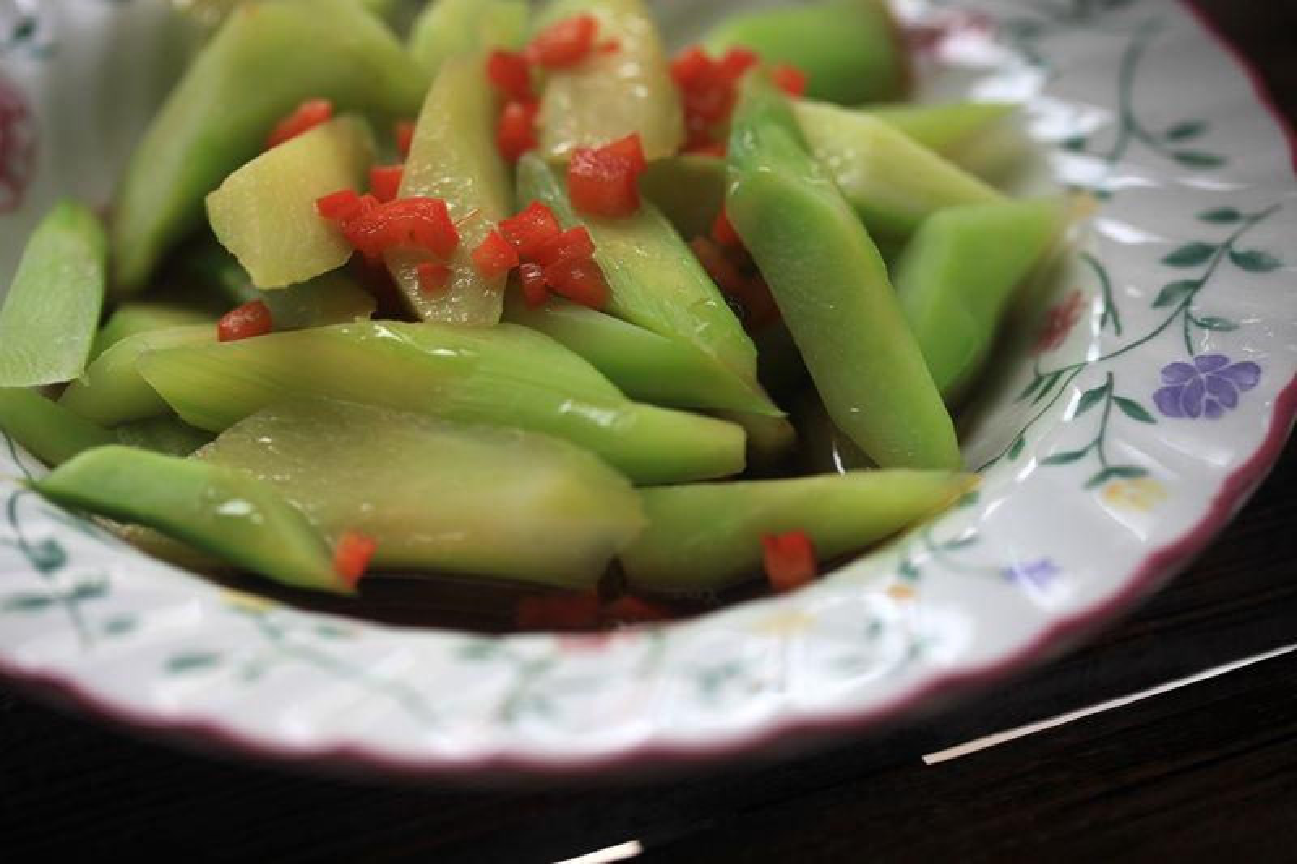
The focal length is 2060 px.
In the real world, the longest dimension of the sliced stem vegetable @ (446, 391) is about 6.9 cm.
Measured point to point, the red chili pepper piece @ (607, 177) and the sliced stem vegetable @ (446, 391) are 3.8 cm apart.
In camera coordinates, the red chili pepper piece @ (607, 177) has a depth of 26.2 cm.
